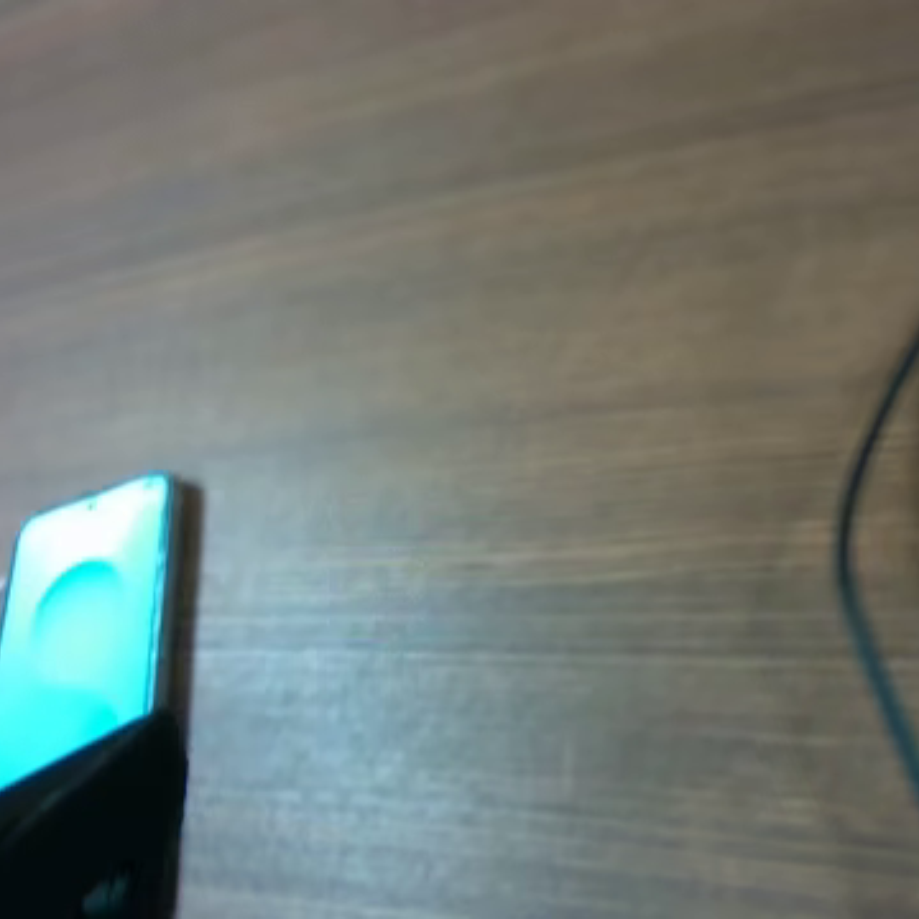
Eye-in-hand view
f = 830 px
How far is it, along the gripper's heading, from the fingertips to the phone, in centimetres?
13.9cm

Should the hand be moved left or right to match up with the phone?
left

